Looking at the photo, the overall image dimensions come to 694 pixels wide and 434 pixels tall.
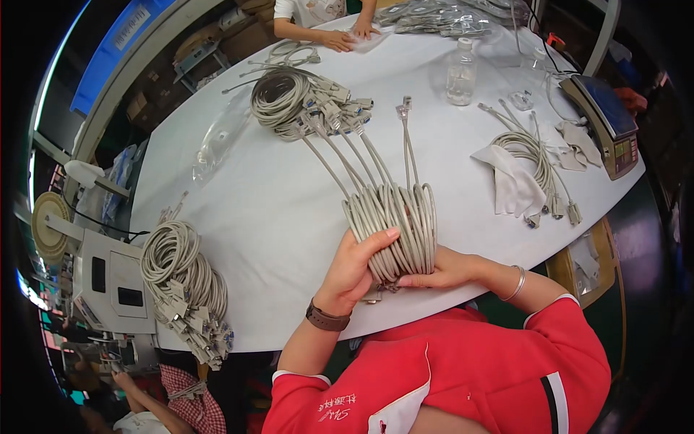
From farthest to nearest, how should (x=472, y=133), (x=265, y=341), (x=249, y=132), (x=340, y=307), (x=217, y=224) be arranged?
(x=249, y=132)
(x=217, y=224)
(x=472, y=133)
(x=265, y=341)
(x=340, y=307)

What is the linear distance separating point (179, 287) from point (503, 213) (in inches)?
24.80

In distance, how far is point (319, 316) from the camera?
265 mm

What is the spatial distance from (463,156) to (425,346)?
36.3 cm

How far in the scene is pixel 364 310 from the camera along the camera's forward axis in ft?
1.20

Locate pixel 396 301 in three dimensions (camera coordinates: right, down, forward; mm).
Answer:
(70, 148, 359)

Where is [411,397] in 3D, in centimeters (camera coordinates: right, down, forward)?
(5.0, 16.3, 14.6)

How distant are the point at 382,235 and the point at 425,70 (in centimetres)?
51.3

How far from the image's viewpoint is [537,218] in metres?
0.33

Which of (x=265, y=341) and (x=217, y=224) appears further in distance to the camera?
(x=217, y=224)

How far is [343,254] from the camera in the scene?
26.0 centimetres

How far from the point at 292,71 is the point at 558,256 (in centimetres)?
126.3

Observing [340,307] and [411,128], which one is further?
[411,128]

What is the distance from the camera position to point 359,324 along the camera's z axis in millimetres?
362

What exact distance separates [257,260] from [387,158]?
1.187 ft

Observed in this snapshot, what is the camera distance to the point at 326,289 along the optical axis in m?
0.26

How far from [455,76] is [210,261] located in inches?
29.74

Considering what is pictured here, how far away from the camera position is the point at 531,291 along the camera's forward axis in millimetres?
257

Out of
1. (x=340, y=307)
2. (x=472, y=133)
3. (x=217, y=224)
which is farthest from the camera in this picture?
(x=217, y=224)

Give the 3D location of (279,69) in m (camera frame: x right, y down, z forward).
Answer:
(-0.185, -0.357, 0.439)

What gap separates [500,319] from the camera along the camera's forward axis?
0.73 m

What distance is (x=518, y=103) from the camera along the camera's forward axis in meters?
0.41

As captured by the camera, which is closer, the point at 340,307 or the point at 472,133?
the point at 340,307
